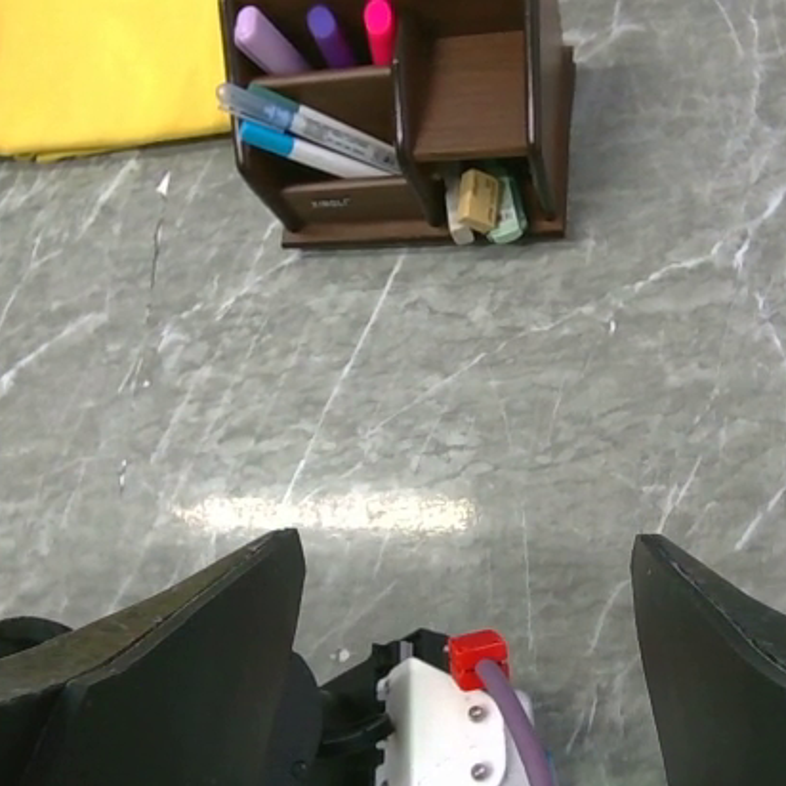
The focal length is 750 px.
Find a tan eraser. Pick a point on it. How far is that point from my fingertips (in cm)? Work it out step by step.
Where the fingertips would meet: pixel (462, 546), depth ≈ 14.9 cm
Tan eraser: pixel (477, 189), depth ≈ 46.2 cm
Forward = object depth - fingertip depth = 46.2 - 14.9 = 31.3 cm
Right of the fingertips ≈ -0.2 cm
Down from the fingertips ≈ -18.1 cm
Distance = √(forward² + right² + down²) = √(31.3² + (-0.2)² + (-18.1)²) = 36.2 cm
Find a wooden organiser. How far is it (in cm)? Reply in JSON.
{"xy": [477, 81], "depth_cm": 43.5}
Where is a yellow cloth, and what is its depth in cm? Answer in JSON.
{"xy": [79, 77], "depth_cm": 57.8}
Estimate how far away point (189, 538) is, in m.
0.498
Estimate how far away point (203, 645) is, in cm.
9.9
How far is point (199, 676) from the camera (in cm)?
9.8
